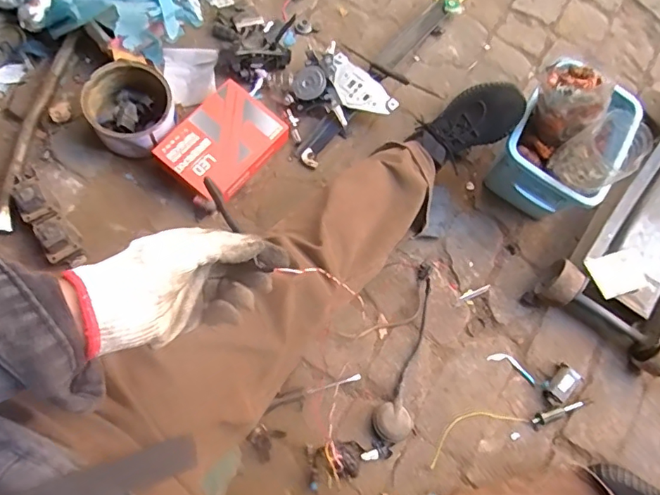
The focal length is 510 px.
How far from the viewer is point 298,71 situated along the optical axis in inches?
40.43

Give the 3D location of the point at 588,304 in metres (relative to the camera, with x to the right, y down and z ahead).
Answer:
(0.467, 0.103, 0.915)

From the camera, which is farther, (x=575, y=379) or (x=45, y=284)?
(x=575, y=379)

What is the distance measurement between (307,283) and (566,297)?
0.515 m

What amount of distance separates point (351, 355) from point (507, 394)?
289 mm

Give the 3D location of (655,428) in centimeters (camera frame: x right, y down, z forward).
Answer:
(57.7, 32.1, 89.9)

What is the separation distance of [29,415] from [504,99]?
0.799 m

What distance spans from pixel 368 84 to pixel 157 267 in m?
0.767

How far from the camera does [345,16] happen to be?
110.9 cm

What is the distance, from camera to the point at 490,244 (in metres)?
0.998

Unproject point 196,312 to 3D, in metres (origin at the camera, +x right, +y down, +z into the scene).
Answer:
(-0.112, 0.055, 0.428)

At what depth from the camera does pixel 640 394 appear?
925 millimetres

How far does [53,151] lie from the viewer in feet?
3.111

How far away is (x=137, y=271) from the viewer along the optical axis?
35.3cm

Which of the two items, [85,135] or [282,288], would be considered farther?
[85,135]

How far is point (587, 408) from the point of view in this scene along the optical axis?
90.4 centimetres

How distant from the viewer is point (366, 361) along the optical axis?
91.1cm

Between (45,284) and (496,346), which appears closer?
(45,284)

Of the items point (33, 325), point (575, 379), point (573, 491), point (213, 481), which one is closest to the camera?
point (33, 325)

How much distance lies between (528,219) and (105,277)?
2.843 feet

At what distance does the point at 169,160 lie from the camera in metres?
0.911

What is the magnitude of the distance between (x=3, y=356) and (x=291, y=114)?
0.781 m

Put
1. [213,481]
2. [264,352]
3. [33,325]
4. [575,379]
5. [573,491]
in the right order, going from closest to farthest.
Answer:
[33,325], [264,352], [213,481], [573,491], [575,379]
